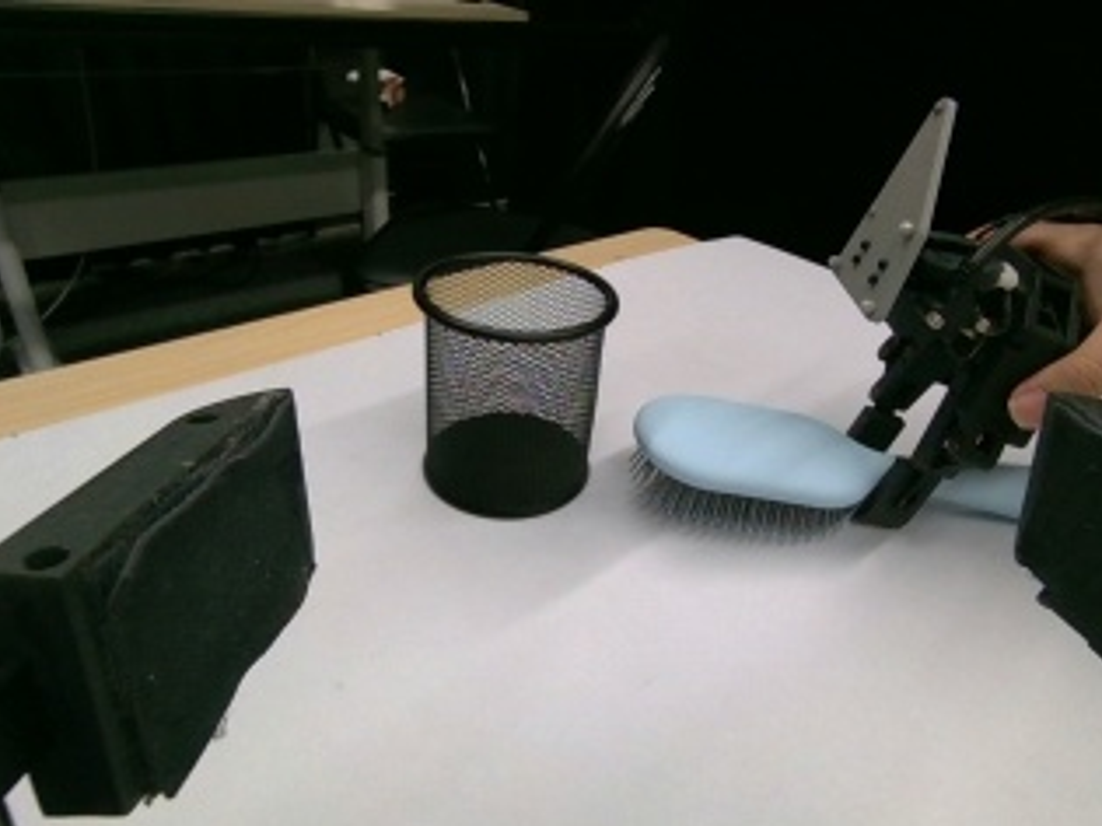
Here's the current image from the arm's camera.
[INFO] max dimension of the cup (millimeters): 128
